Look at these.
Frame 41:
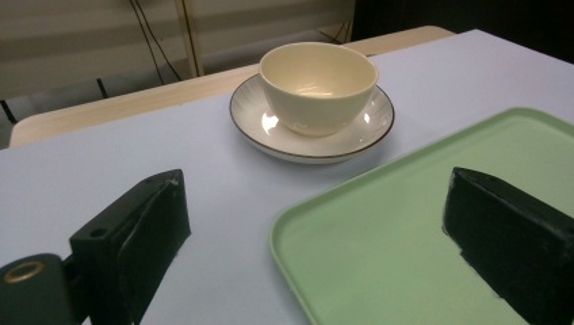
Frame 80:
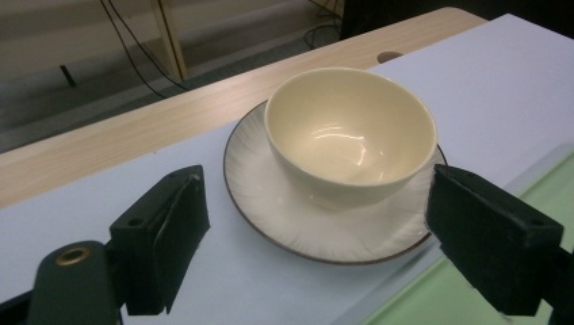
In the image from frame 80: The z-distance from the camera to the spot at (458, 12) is 21 in.
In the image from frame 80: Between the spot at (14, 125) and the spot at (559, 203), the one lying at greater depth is the spot at (14, 125).
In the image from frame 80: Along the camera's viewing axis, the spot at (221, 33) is 66 in out.
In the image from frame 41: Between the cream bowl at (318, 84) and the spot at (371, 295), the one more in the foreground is the spot at (371, 295).
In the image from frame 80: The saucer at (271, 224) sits 9 in from the camera.
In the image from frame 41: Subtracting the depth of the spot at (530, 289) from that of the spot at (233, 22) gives 56 in.
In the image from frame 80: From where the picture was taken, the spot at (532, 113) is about 13 in away.
